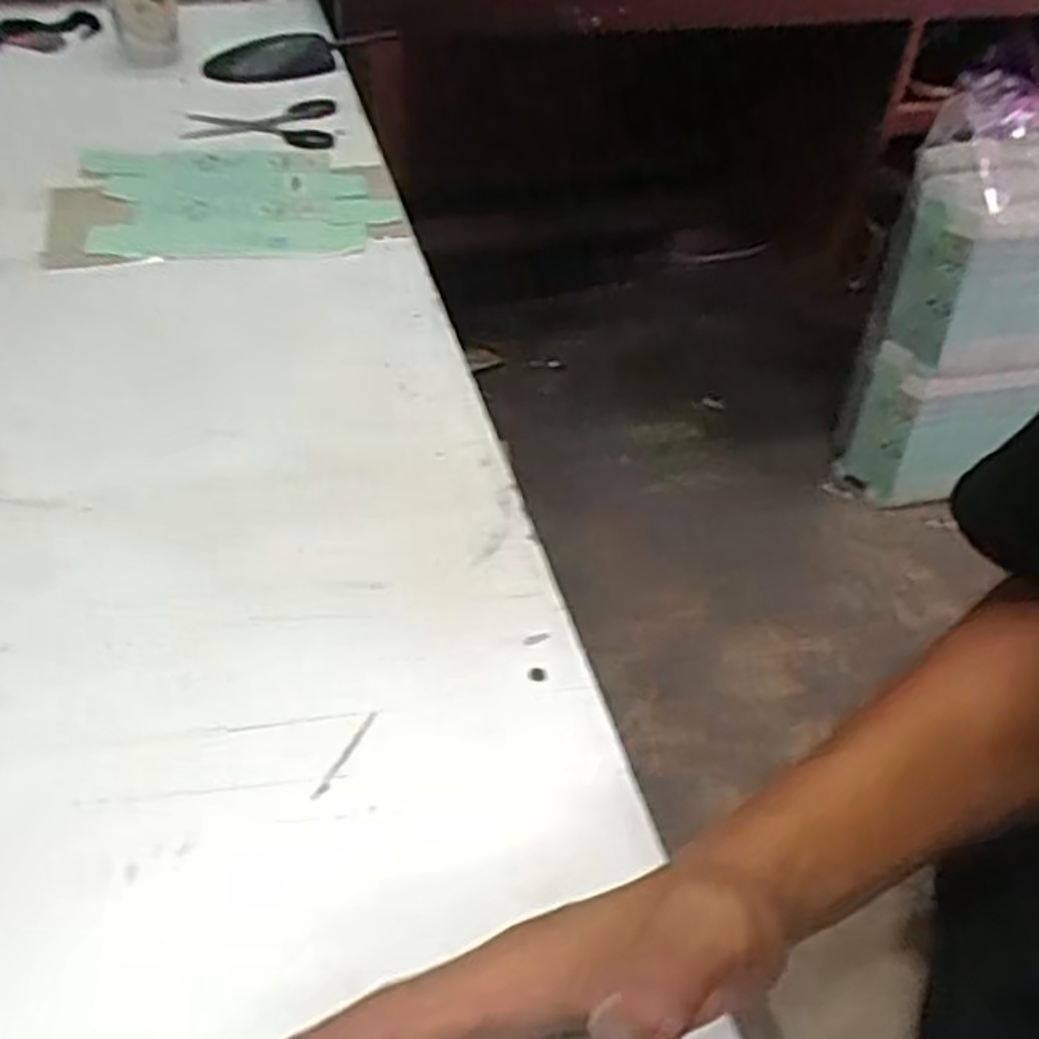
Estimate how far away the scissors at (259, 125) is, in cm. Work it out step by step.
Edge pixels: (182, 134), (333, 134)
True span across the line of sight ≈ 15.1 cm
Span in pixels = 333 − 182 = 151 px
Focal length ≈ 980 px
Depth = focal length × true span / span in pixels = 980 × 15.1 / 151 = 98.0 cm
